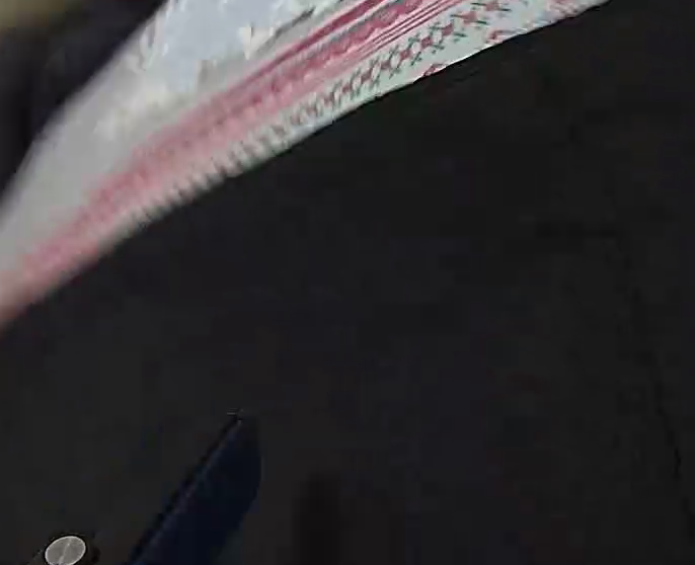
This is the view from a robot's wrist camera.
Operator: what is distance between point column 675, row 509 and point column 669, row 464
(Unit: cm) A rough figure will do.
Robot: 1
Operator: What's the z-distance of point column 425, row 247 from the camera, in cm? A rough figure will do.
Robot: 19
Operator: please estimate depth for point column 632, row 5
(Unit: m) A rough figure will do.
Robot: 0.18
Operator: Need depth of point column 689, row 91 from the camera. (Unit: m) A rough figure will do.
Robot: 0.15
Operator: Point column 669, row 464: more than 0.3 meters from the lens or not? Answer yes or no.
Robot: no
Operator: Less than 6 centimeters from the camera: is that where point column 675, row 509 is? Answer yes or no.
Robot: no
